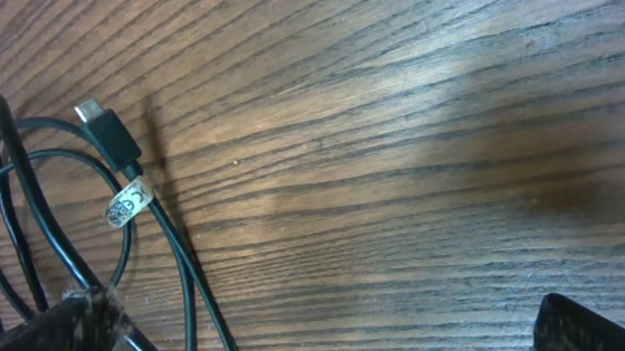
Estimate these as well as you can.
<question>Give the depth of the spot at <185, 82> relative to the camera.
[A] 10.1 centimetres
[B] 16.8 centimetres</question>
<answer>B</answer>
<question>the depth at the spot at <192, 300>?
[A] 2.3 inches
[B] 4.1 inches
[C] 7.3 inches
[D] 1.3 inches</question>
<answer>C</answer>
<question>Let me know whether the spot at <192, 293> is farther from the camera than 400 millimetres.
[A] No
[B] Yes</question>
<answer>A</answer>
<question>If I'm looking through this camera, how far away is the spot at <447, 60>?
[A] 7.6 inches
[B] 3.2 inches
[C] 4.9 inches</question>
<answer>C</answer>
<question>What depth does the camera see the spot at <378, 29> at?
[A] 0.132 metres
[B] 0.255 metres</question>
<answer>A</answer>
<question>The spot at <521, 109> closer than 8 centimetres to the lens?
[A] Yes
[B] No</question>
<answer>B</answer>
